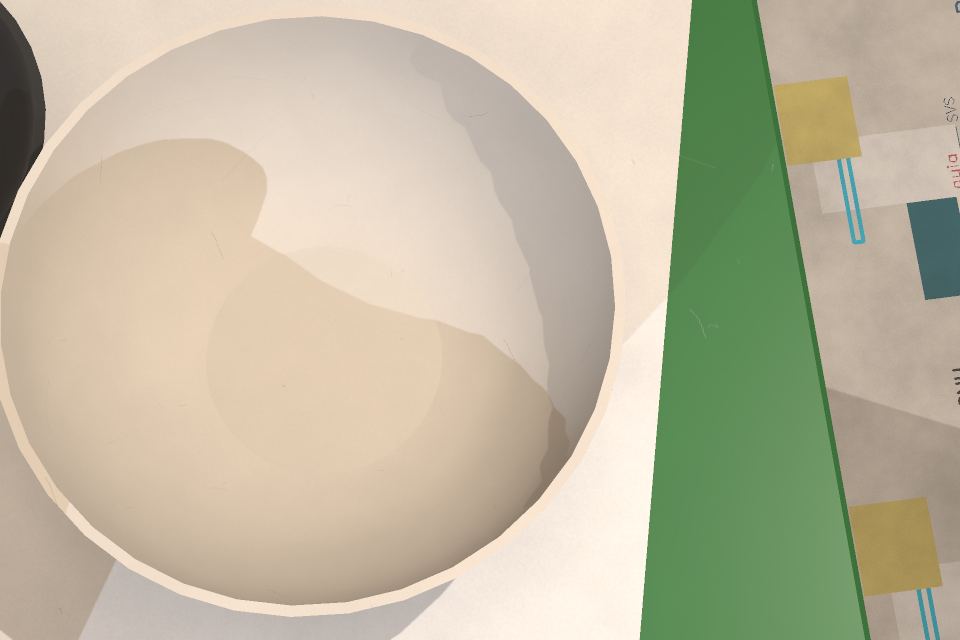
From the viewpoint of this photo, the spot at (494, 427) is 68 centimetres away.
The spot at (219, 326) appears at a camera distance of 70 centimetres.
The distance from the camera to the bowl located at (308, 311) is 70 centimetres.
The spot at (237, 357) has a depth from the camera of 70 centimetres.
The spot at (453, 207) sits 70 centimetres from the camera.
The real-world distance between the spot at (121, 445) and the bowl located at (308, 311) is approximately 7 centimetres.
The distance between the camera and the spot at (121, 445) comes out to 67 centimetres.
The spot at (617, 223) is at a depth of 71 centimetres.
